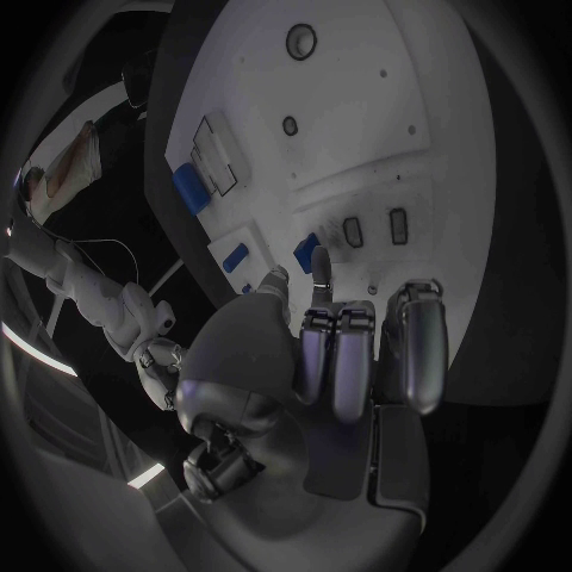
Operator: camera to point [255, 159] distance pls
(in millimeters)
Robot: About 144mm from the camera.
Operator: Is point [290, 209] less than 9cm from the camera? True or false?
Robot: false
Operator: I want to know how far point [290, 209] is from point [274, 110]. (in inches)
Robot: Just about 3.1in.
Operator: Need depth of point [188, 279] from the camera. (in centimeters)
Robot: Approximately 136.0cm.
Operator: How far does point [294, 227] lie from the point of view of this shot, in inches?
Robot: About 6.8in.
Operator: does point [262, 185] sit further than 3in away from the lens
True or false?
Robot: true
